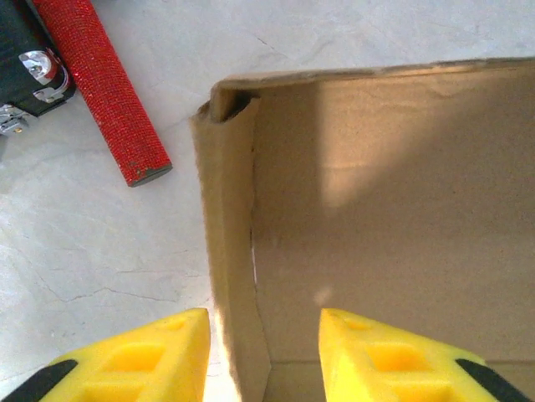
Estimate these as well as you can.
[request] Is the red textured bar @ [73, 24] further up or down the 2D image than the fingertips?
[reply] up
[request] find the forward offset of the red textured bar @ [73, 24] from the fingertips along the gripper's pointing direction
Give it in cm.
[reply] 20.2
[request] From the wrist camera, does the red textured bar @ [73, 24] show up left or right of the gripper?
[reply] left
